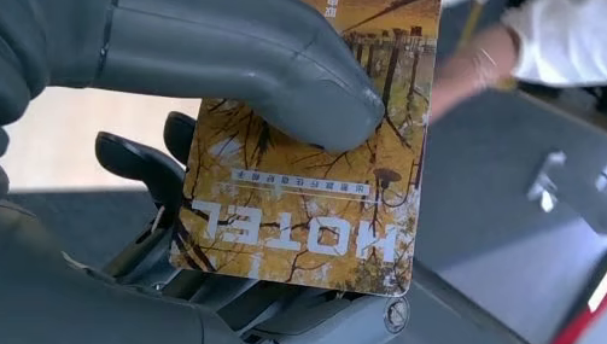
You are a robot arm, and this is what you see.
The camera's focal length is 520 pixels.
larger camera distance the point at <143, 115> or the point at <317, 266>: The point at <143, 115>.
Distance (the point at <143, 115>, the point at <317, 266>): 0.303 meters.
the point at <484, 100> to the point at <391, 41> straight line: 2.479 meters.
the point at <391, 41> depth: 0.127 meters.
